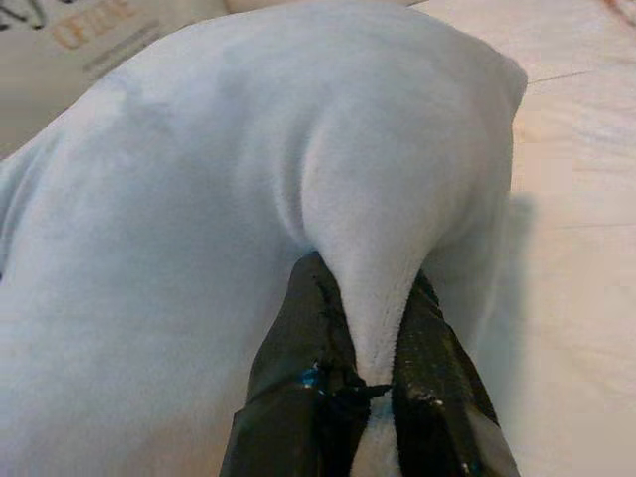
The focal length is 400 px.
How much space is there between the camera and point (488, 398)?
0.063m

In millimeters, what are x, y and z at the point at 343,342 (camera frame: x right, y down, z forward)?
(4, 17, 64)

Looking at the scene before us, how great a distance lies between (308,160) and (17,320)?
0.082 m

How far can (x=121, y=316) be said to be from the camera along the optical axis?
0.320ft

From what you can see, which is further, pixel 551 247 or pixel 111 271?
pixel 551 247

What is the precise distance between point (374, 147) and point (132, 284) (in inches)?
2.65

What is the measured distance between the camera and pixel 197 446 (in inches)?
3.26

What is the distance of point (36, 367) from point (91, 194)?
4.5 cm

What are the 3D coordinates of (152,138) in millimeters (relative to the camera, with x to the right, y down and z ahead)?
(-46, -27, 112)

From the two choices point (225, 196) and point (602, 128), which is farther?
point (602, 128)

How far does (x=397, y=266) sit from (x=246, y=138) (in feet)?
0.187

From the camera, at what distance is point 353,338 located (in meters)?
0.066

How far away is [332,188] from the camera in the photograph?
0.083 m

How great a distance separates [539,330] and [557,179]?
16.7 cm

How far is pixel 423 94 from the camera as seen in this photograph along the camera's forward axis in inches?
4.06

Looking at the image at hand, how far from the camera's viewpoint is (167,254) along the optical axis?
0.103 m

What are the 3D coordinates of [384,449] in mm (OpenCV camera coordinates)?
(10, 32, 61)

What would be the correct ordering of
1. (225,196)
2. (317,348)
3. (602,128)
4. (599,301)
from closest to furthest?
(317,348) → (225,196) → (599,301) → (602,128)

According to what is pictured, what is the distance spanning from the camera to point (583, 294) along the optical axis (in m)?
0.272

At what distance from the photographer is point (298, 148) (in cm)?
9.6

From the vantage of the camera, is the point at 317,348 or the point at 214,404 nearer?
the point at 317,348

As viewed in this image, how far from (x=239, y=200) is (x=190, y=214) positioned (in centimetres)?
1.4

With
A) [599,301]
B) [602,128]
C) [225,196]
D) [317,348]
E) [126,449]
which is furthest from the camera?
[602,128]
